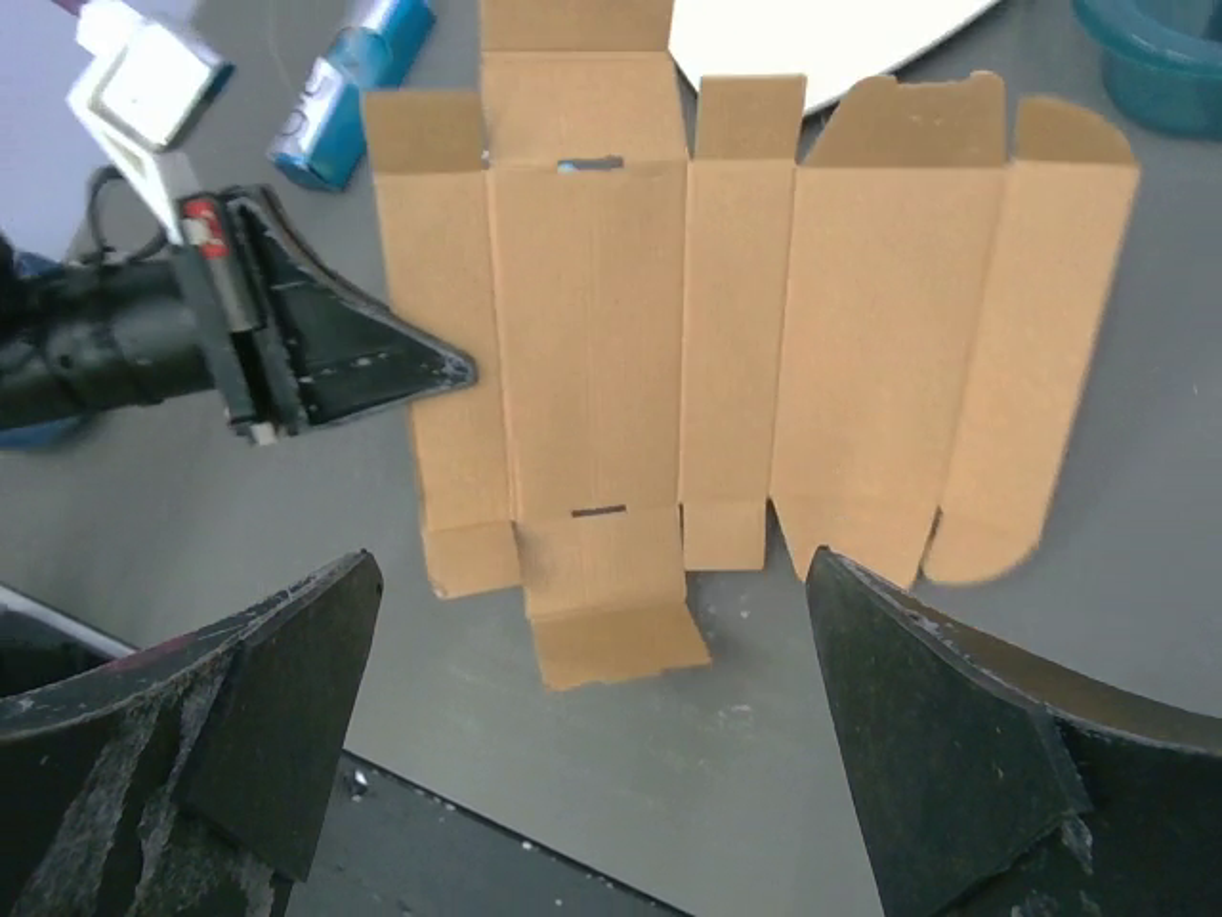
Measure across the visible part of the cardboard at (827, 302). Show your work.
Real span ≈ 28.4 cm
Edges: (470, 351), (1109, 264)
Span in pixels = √((1109 − 470)² + (351 − 264)²) = 645 px
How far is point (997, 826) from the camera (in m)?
0.080
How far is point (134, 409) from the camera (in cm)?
62.0
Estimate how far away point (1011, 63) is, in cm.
47.3
